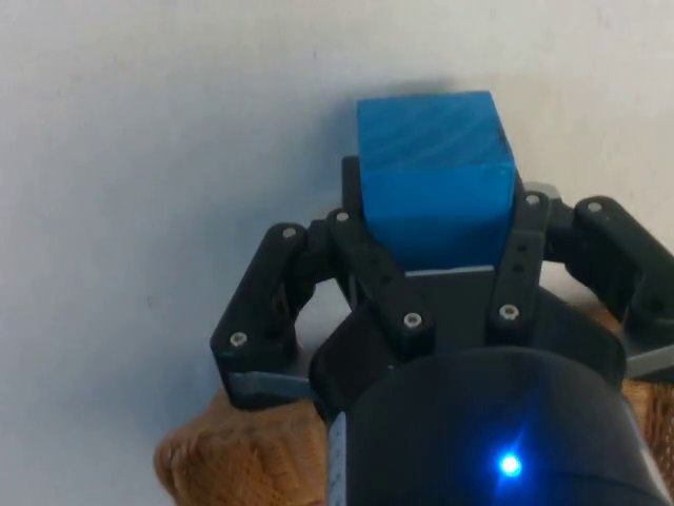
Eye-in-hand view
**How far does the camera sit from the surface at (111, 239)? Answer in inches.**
It's 12 in away.

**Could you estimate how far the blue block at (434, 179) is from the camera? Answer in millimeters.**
Its depth is about 179 mm.

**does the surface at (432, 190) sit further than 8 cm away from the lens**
Yep.

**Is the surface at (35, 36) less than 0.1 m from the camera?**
Nope.

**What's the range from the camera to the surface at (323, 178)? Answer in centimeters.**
28 cm or so.

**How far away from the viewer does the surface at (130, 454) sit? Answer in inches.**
Estimated at 16 in.

